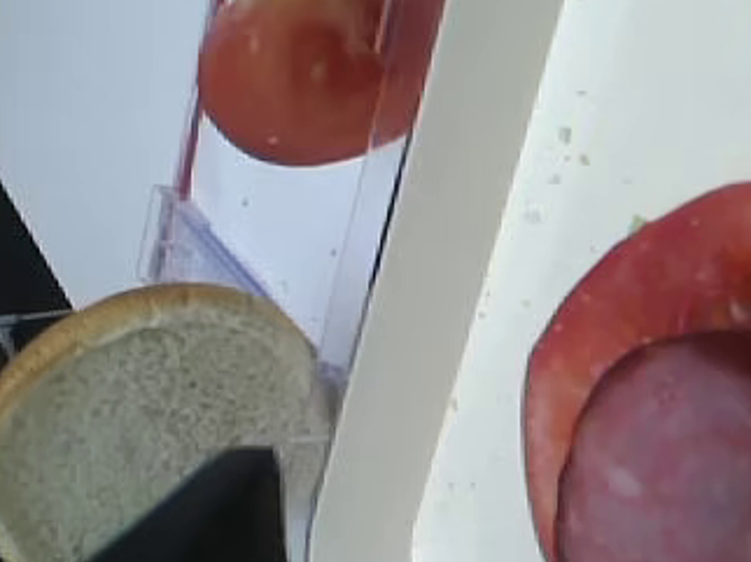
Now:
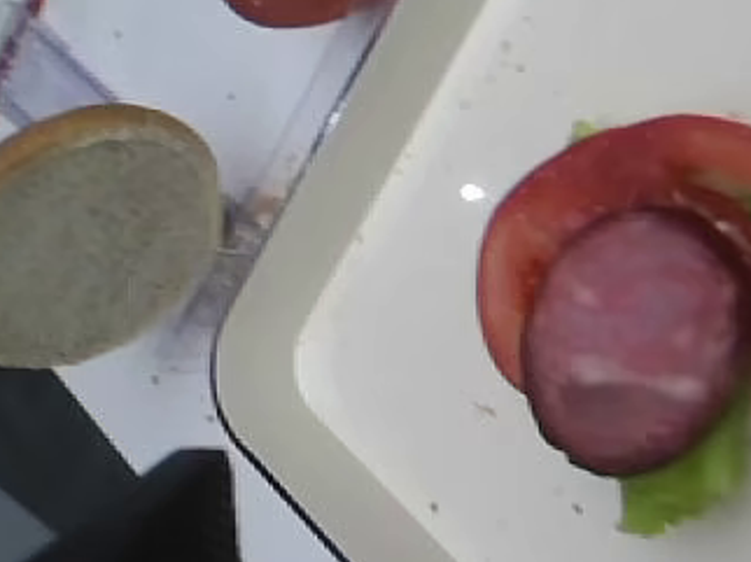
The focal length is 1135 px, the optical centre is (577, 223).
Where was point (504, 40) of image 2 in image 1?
[565, 126]
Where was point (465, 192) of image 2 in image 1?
hidden
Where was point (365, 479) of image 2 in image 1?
out of view
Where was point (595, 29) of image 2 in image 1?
[660, 86]
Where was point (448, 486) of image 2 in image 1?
out of view
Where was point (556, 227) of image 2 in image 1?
[602, 374]
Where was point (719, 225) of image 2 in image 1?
out of view
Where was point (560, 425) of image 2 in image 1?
out of view
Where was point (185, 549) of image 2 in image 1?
on the gripper
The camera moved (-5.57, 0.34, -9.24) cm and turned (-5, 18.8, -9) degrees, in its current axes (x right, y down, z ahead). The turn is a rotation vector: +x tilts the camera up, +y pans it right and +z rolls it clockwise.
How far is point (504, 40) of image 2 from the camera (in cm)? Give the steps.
In image 1: (565, 126)
Lens distortion: small
Corrected for the turn = (565, 126) rotated by (5, -18.8, 9) degrees = (201, -15)
Shift in x = 201 - 504 = -303 px
Pixels from centre = 201 - 577 = -376 px
Depth = (focal length * move right - pixels from centre * move ahead) / shift = (1135 * (-5.57) - (-376) * (-9.24)) / (-303) = (-6321.95 - 3474.24) / (-303) = -9796.19 / (-303) = 32.3 cm
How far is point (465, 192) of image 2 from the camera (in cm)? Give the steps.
In image 1: hidden, so can't triangulate
Estimated depth ≈ 32.7 cm
